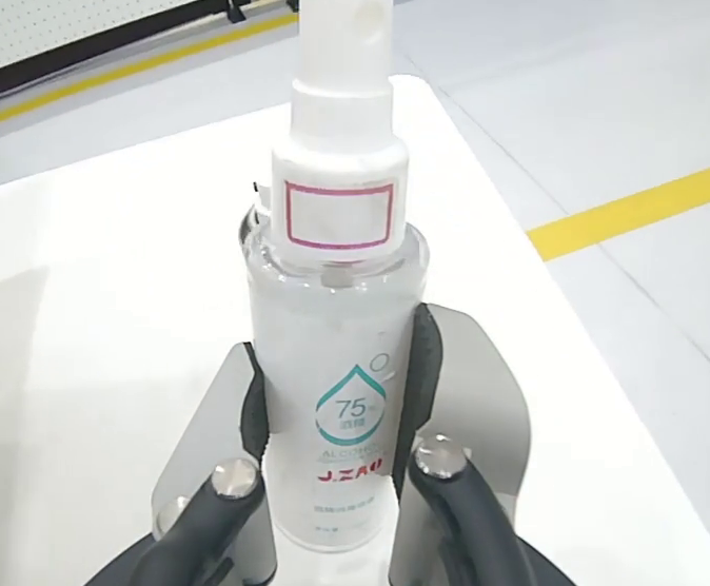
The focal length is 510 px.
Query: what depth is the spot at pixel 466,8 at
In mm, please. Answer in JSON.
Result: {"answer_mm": 1918}
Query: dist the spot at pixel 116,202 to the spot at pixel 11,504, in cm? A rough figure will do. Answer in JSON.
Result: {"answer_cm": 22}
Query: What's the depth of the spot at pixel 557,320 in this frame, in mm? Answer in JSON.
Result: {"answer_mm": 252}
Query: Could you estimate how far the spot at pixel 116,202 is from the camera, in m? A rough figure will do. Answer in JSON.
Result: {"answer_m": 0.39}
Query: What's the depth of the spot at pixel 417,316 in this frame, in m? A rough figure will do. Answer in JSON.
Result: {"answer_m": 0.11}
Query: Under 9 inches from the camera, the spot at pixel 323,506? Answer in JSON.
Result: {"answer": true}
